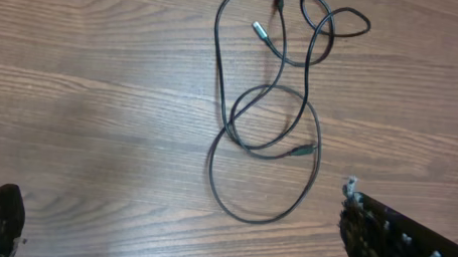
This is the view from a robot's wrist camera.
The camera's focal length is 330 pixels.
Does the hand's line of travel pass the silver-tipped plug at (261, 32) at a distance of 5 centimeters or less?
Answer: no
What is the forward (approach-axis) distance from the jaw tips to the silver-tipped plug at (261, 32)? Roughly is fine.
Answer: The silver-tipped plug at (261, 32) is 42 centimeters ahead.
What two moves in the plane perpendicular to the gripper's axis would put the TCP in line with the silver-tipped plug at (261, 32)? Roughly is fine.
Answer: It's 11 centimeters to the right and 7 centimeters down.
